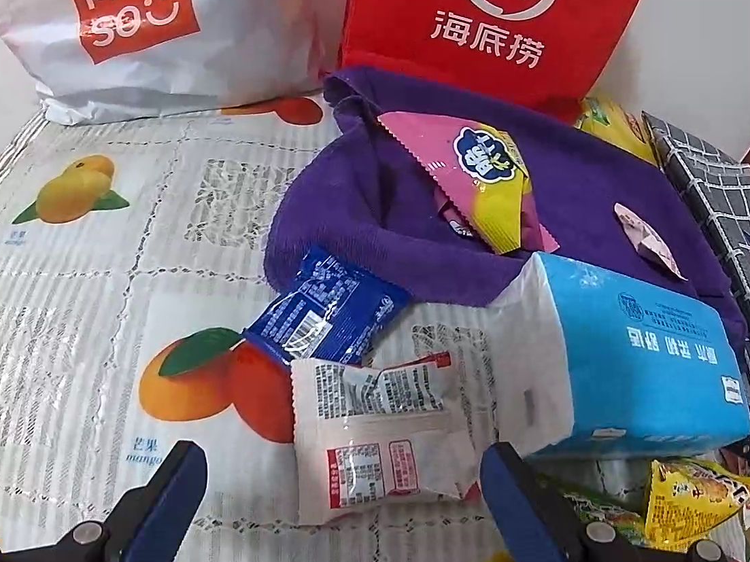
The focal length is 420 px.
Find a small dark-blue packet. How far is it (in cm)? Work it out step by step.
Location: (334, 308)
Edge pixels: (291, 287), (367, 347)
Span in the image = √((367 − 291)² + (347 − 287)²) = 97 px
Physical span ≈ 4.3 cm
Distance = focal length × physical span ÷ span in the image = 420 × 4.3 ÷ 97 = 18.6 cm
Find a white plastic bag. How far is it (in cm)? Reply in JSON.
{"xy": [148, 38], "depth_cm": 21.1}
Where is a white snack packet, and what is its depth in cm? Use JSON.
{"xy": [375, 433], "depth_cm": 15.9}
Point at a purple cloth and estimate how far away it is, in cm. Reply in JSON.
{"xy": [364, 203], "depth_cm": 20.4}
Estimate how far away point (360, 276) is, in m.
0.190
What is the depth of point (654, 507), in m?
0.138
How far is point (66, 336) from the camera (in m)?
0.175
